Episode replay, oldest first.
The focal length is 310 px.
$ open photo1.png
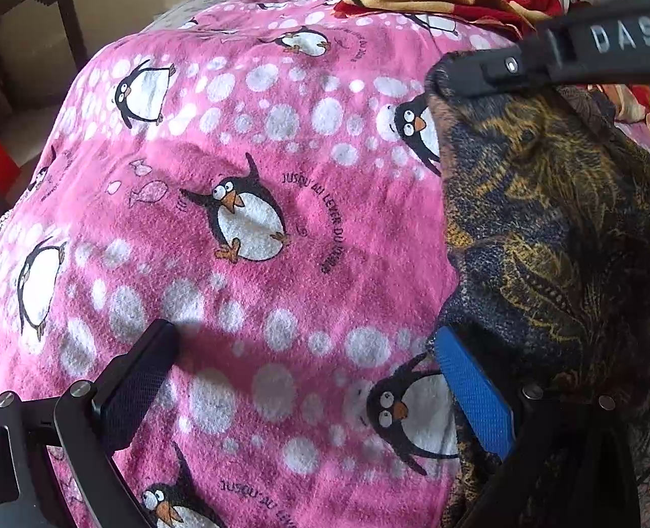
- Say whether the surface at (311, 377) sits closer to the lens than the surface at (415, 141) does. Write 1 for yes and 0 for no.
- 1
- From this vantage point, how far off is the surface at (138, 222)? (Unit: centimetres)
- approx. 11.5 cm
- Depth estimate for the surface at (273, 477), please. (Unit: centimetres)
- approx. 9.5 cm
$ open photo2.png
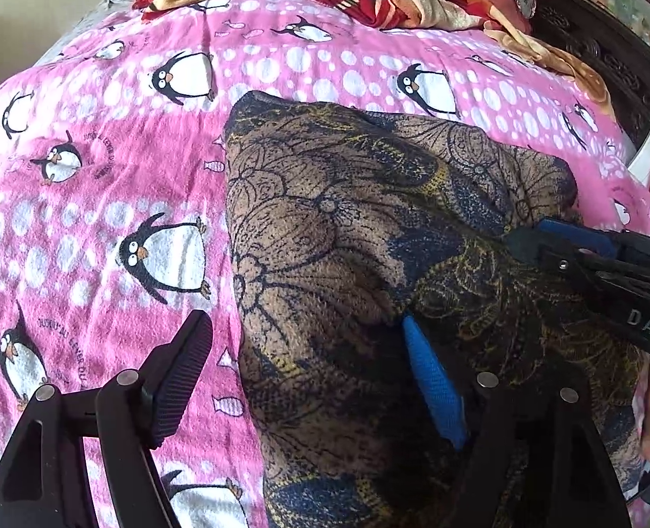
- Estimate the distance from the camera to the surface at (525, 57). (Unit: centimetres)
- approx. 30.6 cm
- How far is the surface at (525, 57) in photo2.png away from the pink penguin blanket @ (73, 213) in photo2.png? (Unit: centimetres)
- approx. 55.1 cm
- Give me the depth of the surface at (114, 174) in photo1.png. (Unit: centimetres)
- approx. 13.4 cm
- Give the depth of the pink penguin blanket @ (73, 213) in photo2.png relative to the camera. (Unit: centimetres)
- approx. 14.5 cm
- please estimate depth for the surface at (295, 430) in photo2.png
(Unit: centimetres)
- approx. 9.0 cm
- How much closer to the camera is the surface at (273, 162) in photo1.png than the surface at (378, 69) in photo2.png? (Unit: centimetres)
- 6.4 cm
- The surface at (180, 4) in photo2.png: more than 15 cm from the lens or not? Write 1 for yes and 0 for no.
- 1
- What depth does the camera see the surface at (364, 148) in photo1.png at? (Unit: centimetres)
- approx. 15.0 cm
